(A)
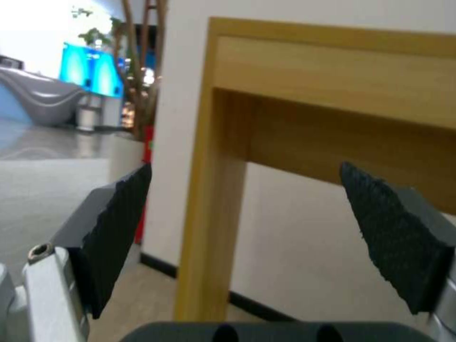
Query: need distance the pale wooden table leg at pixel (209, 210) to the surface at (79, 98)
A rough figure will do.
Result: The pale wooden table leg at pixel (209, 210) and the surface at (79, 98) are 5522 mm apart.
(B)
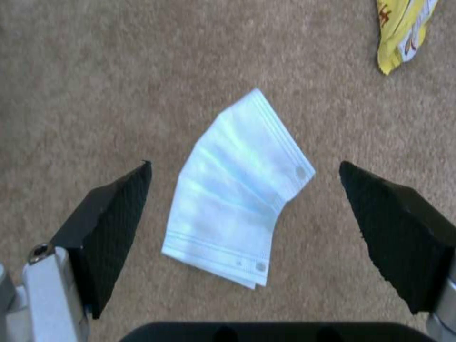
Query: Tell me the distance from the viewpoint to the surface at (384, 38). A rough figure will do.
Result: Measured from the camera, the surface at (384, 38) is 231 mm away.
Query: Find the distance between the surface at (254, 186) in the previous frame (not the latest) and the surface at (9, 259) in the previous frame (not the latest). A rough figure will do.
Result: As the crow flies, the surface at (254, 186) in the previous frame (not the latest) to the surface at (9, 259) in the previous frame (not the latest) is 1170 mm.
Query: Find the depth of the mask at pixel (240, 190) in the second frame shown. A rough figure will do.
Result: The distance from the camera to the mask at pixel (240, 190) in the second frame shown is 196 mm.
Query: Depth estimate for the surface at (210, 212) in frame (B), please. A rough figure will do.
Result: From the lens, the surface at (210, 212) in frame (B) is about 196 mm away.
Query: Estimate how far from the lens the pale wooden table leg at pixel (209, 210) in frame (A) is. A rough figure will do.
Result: The pale wooden table leg at pixel (209, 210) in frame (A) has a depth from the camera of 561 mm.
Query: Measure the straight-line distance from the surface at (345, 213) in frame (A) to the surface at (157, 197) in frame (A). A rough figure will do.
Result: A straight line from the surface at (345, 213) in frame (A) to the surface at (157, 197) in frame (A) would be 935 mm long.
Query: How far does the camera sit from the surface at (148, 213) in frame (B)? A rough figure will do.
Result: The surface at (148, 213) in frame (B) sits 203 mm from the camera.
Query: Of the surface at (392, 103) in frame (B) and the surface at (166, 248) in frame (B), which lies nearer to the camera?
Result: Comparing the surface at (392, 103) in frame (B) and the surface at (166, 248) in frame (B), the smaller distance from the camera belongs to the surface at (166, 248) in frame (B).
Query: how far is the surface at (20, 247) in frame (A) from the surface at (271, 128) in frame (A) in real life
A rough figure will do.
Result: The surface at (271, 128) in frame (A) and the surface at (20, 247) in frame (A) are 1331 mm apart.
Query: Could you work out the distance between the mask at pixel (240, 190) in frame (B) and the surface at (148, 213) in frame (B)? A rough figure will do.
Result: The straight-line distance between the mask at pixel (240, 190) in frame (B) and the surface at (148, 213) in frame (B) is 82 mm.
